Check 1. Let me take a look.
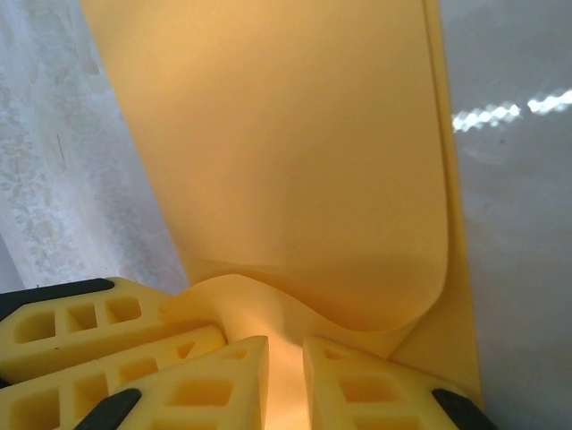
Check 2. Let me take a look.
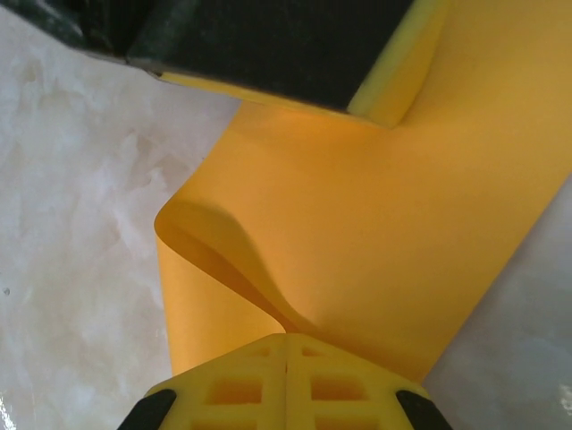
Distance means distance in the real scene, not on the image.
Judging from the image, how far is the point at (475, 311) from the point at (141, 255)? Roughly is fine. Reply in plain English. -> approx 5 in
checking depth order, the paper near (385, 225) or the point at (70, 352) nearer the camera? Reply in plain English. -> Going with the paper near (385, 225).
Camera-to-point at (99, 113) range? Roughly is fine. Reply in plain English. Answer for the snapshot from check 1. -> About 5 in.
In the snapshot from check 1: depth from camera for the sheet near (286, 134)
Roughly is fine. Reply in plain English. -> Somewhere near 3 in.
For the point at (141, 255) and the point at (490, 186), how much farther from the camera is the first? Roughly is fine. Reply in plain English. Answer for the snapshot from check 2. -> Approximately 2 in.
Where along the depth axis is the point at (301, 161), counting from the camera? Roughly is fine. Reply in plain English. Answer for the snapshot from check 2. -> Roughly 4 in from the viewpoint.
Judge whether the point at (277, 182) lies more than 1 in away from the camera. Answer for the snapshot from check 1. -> yes
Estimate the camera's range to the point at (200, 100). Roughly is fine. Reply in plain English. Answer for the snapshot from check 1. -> Approximately 4 in.
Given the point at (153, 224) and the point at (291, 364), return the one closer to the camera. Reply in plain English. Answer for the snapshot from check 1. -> The point at (291, 364), it seems.
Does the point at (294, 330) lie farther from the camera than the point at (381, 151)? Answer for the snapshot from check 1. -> yes
